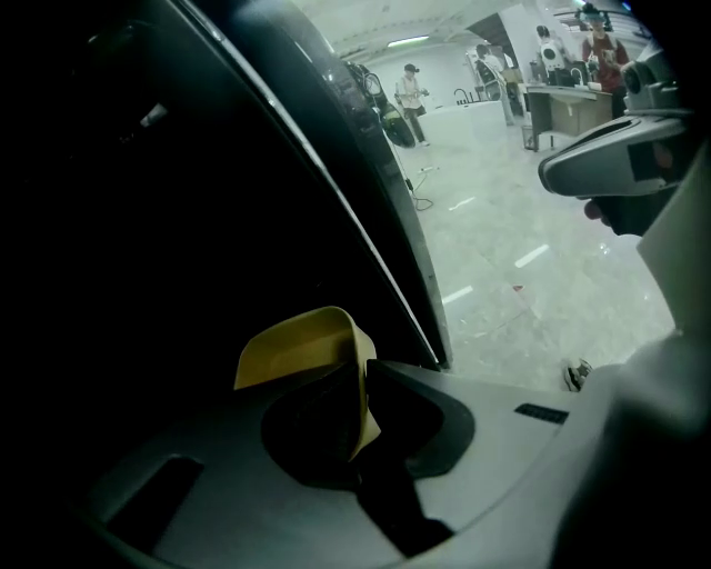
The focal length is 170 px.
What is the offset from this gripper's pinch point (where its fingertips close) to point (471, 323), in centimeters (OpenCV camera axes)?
(47.9, 12.7, 52.5)

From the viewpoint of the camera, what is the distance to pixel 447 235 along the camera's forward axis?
100.5 cm

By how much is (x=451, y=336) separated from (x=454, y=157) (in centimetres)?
229.8

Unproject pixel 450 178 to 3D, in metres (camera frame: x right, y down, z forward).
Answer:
(0.935, -1.055, 1.428)

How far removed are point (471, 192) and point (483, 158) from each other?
880 millimetres

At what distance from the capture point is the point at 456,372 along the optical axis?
0.557 meters

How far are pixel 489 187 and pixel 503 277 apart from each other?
3.122 feet

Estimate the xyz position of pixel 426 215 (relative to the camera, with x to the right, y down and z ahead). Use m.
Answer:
(0.540, -0.535, 1.239)

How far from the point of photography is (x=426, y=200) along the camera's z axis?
136.6cm

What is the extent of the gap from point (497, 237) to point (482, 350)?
26.41 inches

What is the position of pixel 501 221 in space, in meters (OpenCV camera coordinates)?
(0.907, -0.383, 0.844)

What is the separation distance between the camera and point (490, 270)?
0.722 m

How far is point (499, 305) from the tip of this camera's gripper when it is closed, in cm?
79.4

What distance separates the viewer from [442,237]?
1013 millimetres

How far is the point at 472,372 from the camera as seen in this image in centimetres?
52.4

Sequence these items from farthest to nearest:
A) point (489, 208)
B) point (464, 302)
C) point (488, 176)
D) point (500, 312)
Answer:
point (488, 176) > point (489, 208) > point (464, 302) > point (500, 312)

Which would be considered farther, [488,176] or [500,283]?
[488,176]

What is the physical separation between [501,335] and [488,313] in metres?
0.108

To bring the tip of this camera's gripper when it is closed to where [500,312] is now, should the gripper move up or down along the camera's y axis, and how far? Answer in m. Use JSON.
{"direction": "down", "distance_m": 0.079}

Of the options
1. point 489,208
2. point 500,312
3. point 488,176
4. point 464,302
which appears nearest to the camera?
point 500,312

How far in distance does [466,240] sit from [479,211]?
0.326 metres

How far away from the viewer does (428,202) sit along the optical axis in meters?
1.334

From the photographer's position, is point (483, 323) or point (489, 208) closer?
point (483, 323)

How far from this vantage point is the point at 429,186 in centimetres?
150.9

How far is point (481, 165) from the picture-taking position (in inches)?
52.50
